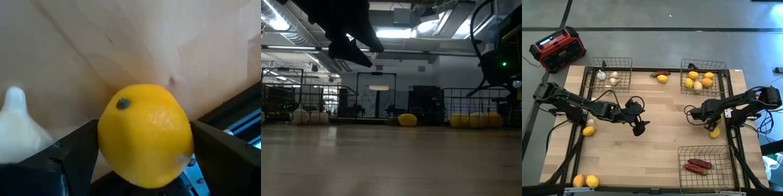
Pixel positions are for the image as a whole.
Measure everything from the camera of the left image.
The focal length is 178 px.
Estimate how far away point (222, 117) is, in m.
0.14
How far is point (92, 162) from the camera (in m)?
0.09
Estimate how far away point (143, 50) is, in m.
0.09
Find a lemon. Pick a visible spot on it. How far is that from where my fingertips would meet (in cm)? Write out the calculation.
Where the fingertips would meet: pixel (146, 127), depth: about 10.9 cm
Lemon: pixel (144, 134), depth: about 7.9 cm
Forward = object depth - fingertip depth = 7.9 - 10.9 = -3.0 cm
Right of the fingertips: about -0.4 cm
Down from the fingertips: about -0.2 cm
Total distance = sqrt(forward^2 + right^2 + down^2) = sqrt((-3.0)^2 + (-0.4)^2 + (-0.2)^2) = 3.0 cm
